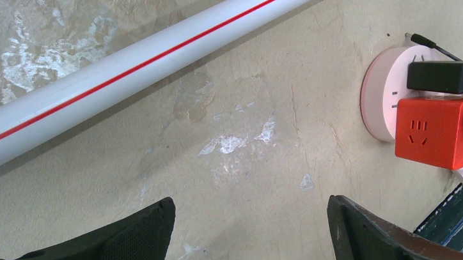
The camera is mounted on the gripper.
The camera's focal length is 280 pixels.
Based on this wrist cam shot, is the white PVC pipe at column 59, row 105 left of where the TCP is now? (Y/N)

Y

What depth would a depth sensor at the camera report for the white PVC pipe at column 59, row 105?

14.5 cm

